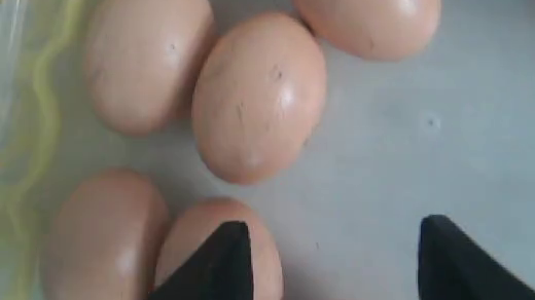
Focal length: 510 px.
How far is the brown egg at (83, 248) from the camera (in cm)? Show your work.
Real span ≈ 3.9 cm
Edge pixels: (46, 238), (154, 267)
Span in pixels = √((154 - 46)² + (267 - 238)²) = 112 px
Distance = focal length × real span / span in pixels = 510 × 3.9 / 112 = 17.8 cm
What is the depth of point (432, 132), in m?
0.19
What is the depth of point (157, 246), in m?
0.18
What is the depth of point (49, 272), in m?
0.17
